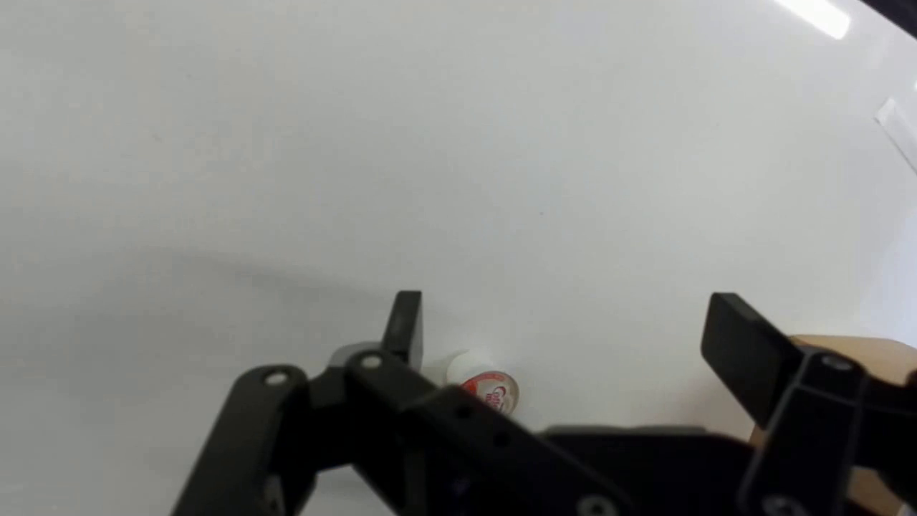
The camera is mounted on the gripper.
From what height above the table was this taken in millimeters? 246 millimetres
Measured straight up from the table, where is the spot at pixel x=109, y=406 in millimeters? 0 millimetres
